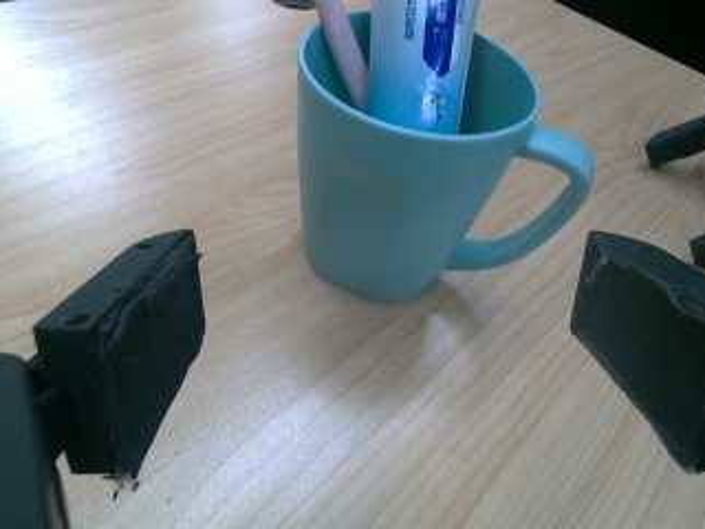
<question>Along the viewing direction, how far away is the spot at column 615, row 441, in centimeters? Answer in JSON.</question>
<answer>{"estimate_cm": 19.9}</answer>
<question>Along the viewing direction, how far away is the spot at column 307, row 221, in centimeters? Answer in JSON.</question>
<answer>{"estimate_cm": 21.0}</answer>
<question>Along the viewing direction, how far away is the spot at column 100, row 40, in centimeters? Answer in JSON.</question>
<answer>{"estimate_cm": 33.3}</answer>
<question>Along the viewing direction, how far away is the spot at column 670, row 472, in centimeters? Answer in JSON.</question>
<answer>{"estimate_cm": 19.4}</answer>
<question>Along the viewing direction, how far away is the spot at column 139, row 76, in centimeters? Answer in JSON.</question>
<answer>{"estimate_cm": 31.4}</answer>
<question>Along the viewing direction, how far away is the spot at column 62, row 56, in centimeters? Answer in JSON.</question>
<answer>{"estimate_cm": 31.5}</answer>
